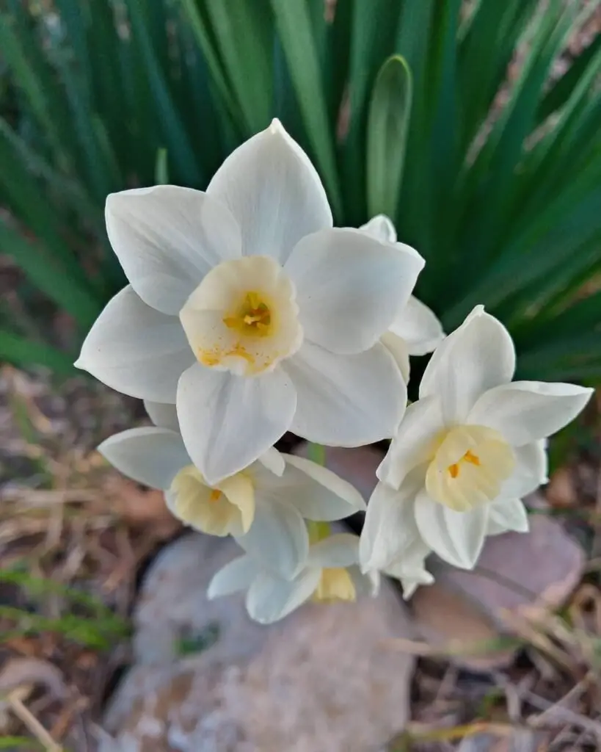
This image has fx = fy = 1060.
(1) Estimate how far the rock near (x=500, y=590) lies from the white flower with yellow center near (x=254, y=310) in the physical scene.
[a] 79cm [b] 22cm [c] 11cm [d] 41cm
Solution: c
(2) Camera distance of the yellow trumpet center near (x=243, y=316)?
[a] 14cm [b] 6cm
Solution: a
(3) What's the distance between the white petal near (x=271, y=192) and the cluster of white blossoms near (x=316, y=376)? Round it.
Solution: 2cm
(4) camera to the rock near (x=500, y=590) distance pls
[a] 36cm [b] 22cm
Solution: b
(5) What's the as-the-crow-flies distance from the point at (x=392, y=602) to the yellow trumpet center near (x=243, y=316)?
[a] 15cm [b] 23cm [c] 6cm [d] 10cm
Solution: d
